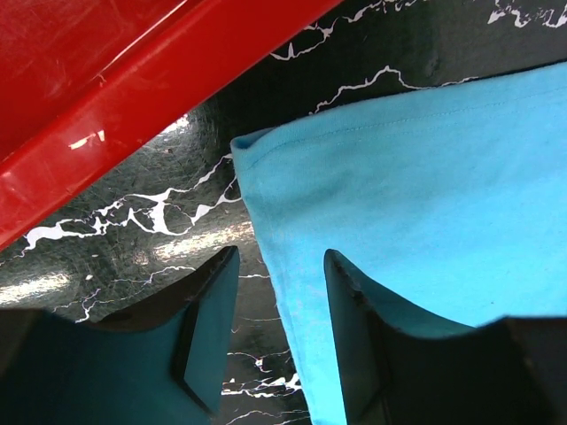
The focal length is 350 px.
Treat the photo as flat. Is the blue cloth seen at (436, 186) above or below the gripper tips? above
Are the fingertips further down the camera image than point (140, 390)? no
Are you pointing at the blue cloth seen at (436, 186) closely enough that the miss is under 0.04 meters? no
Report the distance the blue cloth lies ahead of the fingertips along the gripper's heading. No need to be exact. 0.04 meters
